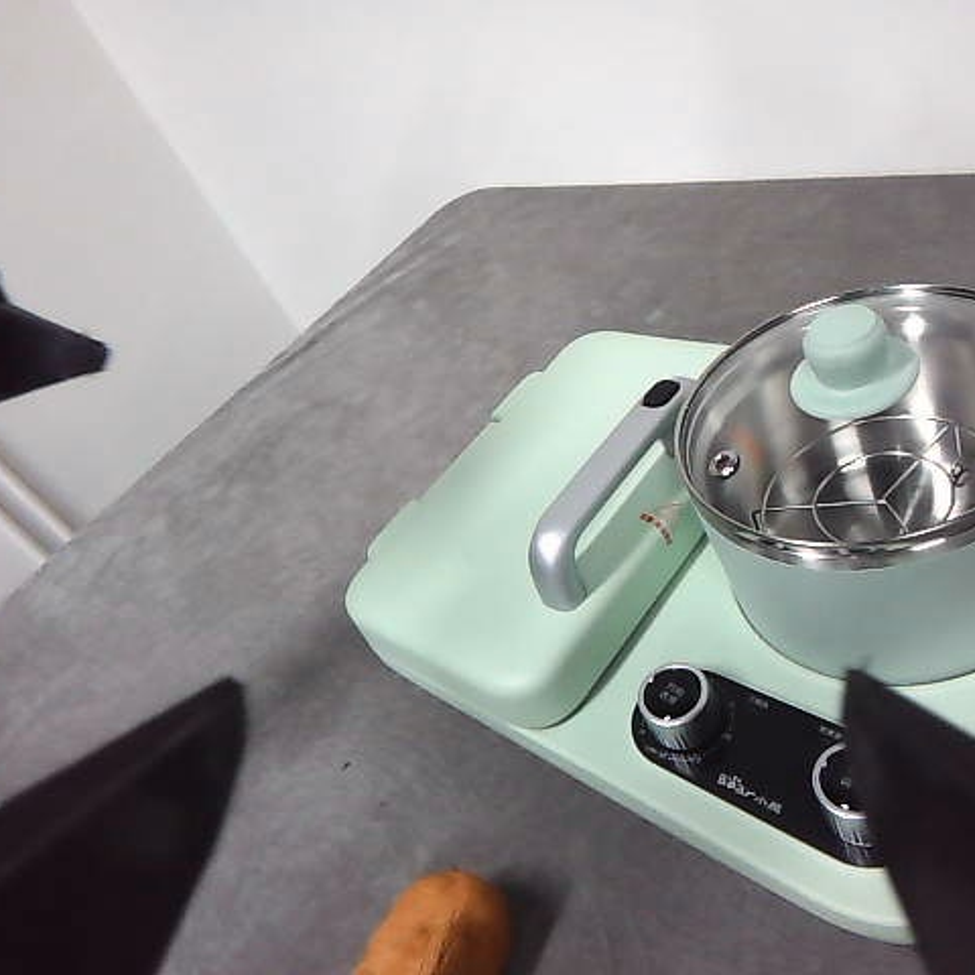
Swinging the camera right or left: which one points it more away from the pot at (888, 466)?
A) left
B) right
A)

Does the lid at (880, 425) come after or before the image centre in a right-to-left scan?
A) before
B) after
A)

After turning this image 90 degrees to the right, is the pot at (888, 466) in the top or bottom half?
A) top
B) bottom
B)

